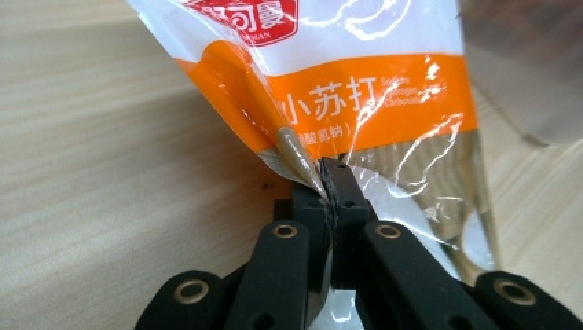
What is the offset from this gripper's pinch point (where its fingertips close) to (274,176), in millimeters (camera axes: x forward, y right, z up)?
(33, -18, 2)

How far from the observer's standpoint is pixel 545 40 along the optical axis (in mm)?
177

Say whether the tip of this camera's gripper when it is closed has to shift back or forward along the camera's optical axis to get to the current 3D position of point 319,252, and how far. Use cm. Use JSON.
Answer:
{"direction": "back", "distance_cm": 3.1}

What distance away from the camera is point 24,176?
0.12 metres

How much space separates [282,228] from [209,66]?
0.05 meters

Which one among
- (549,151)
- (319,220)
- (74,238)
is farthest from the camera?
(549,151)

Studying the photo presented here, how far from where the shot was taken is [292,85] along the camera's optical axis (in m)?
0.11

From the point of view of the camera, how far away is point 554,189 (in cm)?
19.6

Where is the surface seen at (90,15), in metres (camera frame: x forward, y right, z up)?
(0.162, -0.110, 0.082)

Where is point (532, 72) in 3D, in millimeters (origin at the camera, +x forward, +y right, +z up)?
(188, 153, 59)

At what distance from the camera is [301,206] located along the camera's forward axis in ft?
0.27

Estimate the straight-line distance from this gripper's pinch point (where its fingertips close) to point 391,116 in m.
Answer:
0.04

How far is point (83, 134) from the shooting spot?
0.13m

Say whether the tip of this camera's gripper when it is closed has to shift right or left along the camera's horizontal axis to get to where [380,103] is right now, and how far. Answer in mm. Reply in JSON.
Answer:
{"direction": "right", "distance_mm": 25}

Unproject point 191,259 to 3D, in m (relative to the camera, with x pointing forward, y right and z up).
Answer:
(0.122, -0.041, -0.038)

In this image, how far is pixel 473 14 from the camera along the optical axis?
0.20 meters

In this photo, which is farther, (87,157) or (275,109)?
(87,157)

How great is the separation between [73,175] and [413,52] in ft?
0.49

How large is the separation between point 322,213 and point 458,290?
0.04 meters

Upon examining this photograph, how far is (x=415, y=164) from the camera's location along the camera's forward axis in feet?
0.41

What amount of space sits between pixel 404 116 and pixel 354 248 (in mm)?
63

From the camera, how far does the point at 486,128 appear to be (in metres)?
0.20

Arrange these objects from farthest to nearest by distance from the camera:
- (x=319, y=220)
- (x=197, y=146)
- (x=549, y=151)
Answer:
(x=549, y=151), (x=197, y=146), (x=319, y=220)

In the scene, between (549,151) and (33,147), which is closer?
(33,147)

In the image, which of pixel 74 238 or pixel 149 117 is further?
pixel 149 117

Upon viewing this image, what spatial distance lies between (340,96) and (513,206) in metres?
0.14

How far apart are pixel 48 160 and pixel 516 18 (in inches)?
10.43
